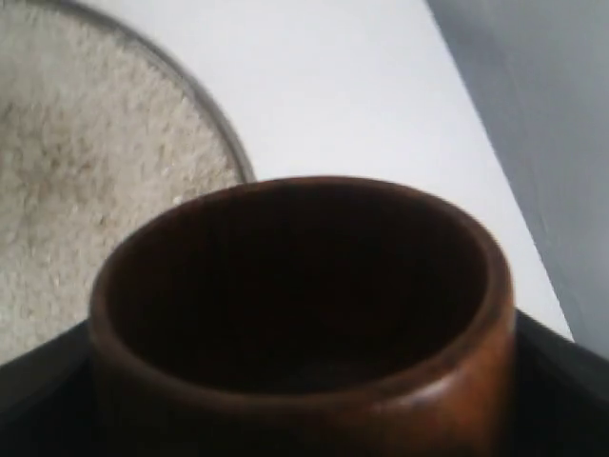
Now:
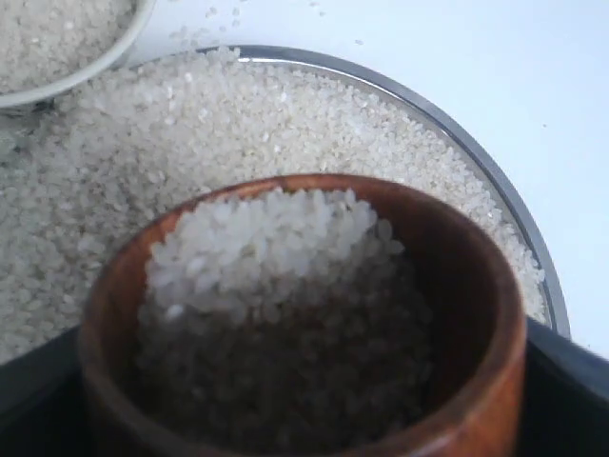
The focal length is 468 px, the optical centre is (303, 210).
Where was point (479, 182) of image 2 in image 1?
[209, 129]
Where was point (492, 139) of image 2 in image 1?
[243, 86]
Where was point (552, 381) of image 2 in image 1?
on the gripper
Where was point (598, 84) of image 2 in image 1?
[343, 48]
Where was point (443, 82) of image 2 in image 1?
[205, 23]
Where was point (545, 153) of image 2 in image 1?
[287, 105]
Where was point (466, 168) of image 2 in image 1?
[199, 114]
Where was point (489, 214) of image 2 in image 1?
[213, 158]
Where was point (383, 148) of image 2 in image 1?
[119, 86]
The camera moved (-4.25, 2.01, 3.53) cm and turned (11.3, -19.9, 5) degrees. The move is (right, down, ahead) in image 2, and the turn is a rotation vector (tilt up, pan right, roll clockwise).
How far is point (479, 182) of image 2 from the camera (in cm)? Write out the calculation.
Match in image 1: (209, 129)
Lens distortion: small
Corrected for the turn = (209, 129) rotated by (-11.3, 19.9, -5) degrees = (371, 224)
Shift in x = 371 - 479 = -108 px
Pixels from centre = 371 - 303 = 68 px
Depth = (focal length × move right - pixels from centre × move ahead) / shift = (468 × (-4.25) - 68 × 3.53) / (-108) = (-1989 - 240.04) / (-108) = -2229.04 / (-108) = 20.6 cm
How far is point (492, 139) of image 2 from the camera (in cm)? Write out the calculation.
Match in image 1: (243, 86)
Lens distortion: small
Corrected for the turn = (243, 86) rotated by (-11.3, 19.9, -5) degrees = (401, 179)
Shift in x = 401 - 492 = -91 px
Pixels from centre = 401 - 303 = 98 px
Depth = (focal length × move right - pixels from centre × move ahead) / shift = (468 × (-4.25) - 98 × 3.53) / (-91) = (-1989 - 345.94) / (-91) = -2334.94 / (-91) = 25.7 cm
